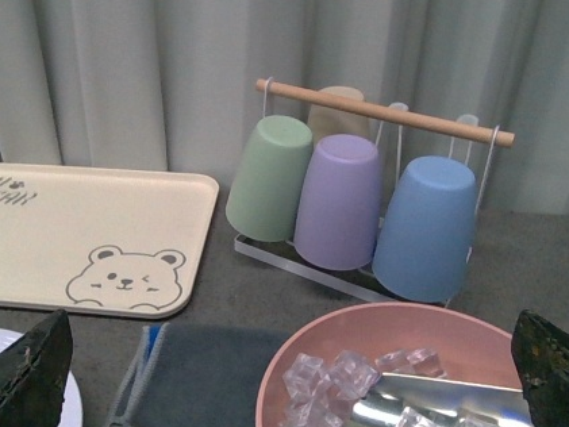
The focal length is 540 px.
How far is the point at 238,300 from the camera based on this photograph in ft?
1.749

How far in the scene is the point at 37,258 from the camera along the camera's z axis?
0.565 meters

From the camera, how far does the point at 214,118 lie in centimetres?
67.4

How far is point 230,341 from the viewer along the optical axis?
459mm

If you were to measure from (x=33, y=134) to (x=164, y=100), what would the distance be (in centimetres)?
18.2

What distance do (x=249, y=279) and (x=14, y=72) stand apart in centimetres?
38.3

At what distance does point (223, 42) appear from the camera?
2.014 feet

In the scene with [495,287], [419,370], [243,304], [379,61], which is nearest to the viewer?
[419,370]

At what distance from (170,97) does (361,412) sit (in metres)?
0.481

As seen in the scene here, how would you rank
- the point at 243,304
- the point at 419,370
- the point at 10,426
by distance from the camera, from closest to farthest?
the point at 10,426, the point at 419,370, the point at 243,304

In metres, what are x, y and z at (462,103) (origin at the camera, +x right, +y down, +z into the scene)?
(0.212, -0.132, 0.659)

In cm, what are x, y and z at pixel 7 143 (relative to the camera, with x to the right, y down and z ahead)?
(-37.2, -9.3, 69.0)

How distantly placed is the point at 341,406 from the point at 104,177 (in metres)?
0.496

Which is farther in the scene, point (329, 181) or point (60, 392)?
point (329, 181)

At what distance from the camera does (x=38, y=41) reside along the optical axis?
0.626 m

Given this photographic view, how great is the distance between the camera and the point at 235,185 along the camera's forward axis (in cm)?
53.2

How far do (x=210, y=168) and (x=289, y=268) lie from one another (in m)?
0.217

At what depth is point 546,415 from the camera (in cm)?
9.5

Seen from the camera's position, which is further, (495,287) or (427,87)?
(427,87)

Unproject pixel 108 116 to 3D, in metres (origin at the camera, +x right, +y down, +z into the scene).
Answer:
(-0.223, -0.123, 0.666)

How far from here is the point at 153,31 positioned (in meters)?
0.615

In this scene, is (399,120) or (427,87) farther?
(427,87)

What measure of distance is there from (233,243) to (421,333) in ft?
0.898
